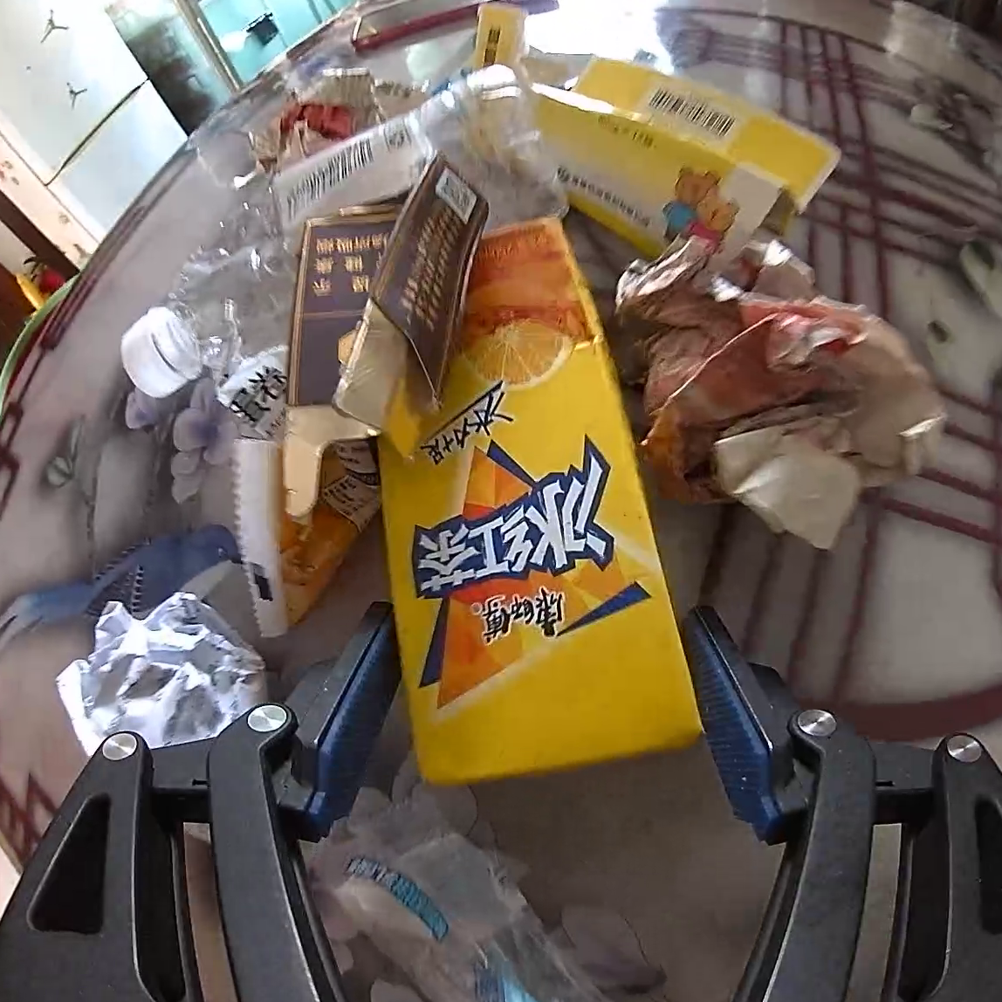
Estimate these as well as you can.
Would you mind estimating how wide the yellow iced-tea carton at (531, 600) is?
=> 0.05 meters.
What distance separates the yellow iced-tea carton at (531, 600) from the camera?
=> 0.10 meters.
